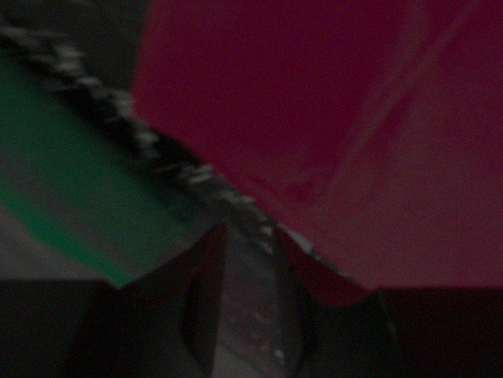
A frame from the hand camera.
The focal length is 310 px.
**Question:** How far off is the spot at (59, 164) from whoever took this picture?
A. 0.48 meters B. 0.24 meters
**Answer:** B

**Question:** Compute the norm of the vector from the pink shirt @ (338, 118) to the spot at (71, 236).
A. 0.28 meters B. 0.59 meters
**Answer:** A

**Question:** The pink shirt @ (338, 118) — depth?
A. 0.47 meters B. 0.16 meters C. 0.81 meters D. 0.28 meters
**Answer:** B

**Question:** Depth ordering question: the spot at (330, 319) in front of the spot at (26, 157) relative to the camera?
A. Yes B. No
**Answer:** A

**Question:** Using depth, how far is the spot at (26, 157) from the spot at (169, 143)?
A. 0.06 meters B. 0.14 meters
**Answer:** B

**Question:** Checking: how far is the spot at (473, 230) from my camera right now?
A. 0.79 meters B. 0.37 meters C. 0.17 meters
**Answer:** C

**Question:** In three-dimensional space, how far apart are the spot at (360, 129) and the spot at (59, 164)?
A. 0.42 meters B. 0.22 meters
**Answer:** B

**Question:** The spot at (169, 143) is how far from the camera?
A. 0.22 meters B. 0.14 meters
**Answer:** A

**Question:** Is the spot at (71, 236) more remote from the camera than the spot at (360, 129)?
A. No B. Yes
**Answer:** B

